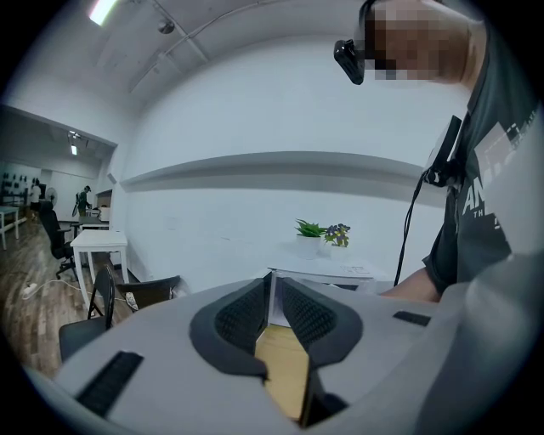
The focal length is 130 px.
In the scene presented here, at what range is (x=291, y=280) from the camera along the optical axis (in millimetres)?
100

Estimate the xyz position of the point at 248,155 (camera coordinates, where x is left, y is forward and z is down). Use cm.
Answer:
(13.3, 65.1, -34.0)

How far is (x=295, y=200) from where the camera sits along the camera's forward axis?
71.0cm

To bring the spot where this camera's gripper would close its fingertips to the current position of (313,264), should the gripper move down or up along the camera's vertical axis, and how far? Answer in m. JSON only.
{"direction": "down", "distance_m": 0.132}

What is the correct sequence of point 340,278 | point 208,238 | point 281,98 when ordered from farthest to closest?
1. point 208,238
2. point 281,98
3. point 340,278

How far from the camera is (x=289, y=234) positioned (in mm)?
714

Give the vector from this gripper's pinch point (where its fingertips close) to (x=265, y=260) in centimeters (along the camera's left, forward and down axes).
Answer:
(5.3, 63.4, 20.5)

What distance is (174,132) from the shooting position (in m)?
0.82

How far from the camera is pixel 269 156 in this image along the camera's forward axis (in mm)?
653

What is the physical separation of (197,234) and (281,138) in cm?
86.6

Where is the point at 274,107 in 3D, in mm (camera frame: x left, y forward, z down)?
(-11, 587, -616)

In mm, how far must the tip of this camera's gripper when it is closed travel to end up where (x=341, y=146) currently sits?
620

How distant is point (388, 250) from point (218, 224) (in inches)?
41.83

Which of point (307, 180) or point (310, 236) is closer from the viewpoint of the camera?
point (310, 236)

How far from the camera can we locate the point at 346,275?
1.209 feet

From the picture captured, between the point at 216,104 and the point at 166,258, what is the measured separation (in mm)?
1407

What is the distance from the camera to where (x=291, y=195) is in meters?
0.72

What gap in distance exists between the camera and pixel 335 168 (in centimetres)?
65.4

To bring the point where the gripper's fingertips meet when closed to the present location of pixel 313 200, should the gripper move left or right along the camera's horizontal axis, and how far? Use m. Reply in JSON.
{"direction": "right", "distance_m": 0.213}

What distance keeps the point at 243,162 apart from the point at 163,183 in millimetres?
964

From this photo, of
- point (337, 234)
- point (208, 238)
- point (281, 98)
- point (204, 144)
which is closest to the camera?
point (337, 234)

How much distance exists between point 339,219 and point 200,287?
1126mm

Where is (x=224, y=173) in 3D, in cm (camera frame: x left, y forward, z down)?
(33.6, 83.8, -30.6)

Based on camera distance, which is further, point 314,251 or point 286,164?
point 286,164

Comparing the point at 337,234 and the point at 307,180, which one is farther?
the point at 307,180

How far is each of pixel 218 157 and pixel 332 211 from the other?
0.72m

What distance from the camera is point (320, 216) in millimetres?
674
